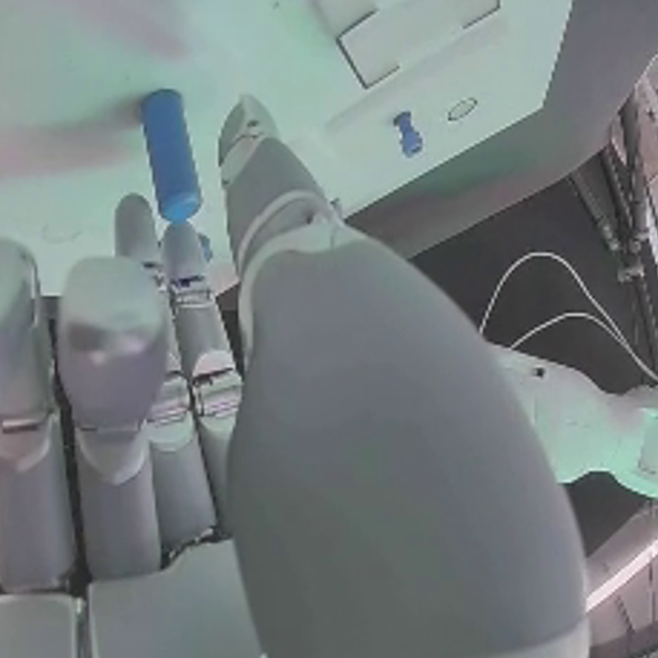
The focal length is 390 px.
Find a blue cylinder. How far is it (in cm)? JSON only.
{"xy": [165, 119], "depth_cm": 13.3}
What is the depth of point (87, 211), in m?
0.20
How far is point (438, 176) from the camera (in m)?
0.37
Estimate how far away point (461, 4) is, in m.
0.13
